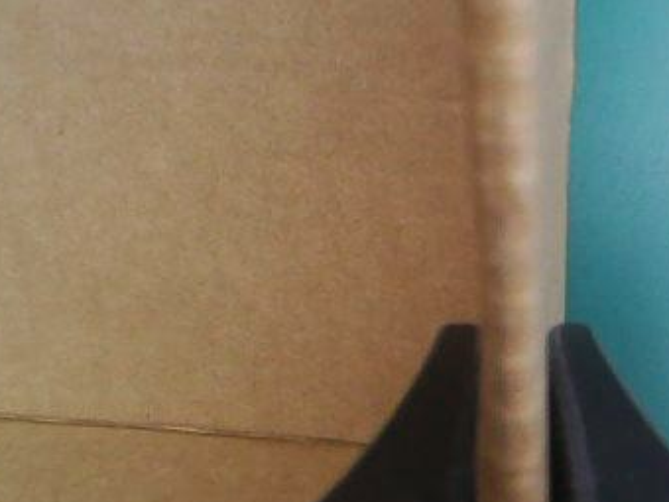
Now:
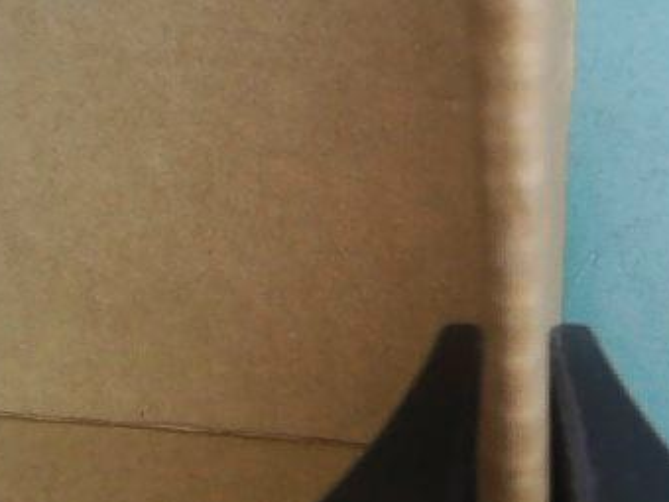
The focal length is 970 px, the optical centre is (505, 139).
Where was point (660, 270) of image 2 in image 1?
out of view
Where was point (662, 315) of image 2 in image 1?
out of view
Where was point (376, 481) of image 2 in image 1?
on the gripper
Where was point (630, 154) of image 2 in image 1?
out of view
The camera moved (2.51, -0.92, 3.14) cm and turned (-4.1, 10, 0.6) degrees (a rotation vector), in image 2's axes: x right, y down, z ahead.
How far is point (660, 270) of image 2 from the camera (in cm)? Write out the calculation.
Same point in image 1: out of view, so can't triangulate
Depth by eye: about 34.2 cm
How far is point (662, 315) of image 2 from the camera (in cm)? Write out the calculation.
Same point in image 1: out of view, so can't triangulate
Depth by eye: about 33.8 cm
